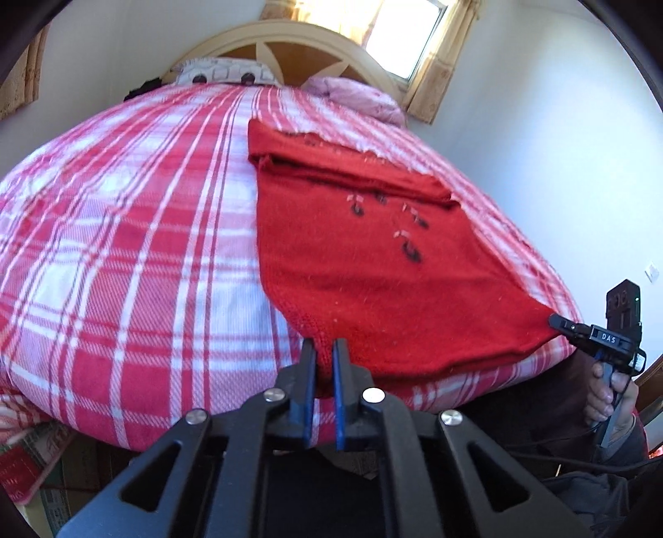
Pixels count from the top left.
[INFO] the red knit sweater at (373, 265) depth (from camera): 23.3 centimetres.
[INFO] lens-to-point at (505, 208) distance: 147.5 centimetres.
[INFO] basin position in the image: Not in frame.
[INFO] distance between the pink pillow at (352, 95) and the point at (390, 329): 146.1 centimetres.
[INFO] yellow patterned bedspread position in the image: Yellow patterned bedspread not found.
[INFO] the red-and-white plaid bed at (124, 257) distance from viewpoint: 15.5 centimetres.
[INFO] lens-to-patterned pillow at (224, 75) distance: 92.0 centimetres.
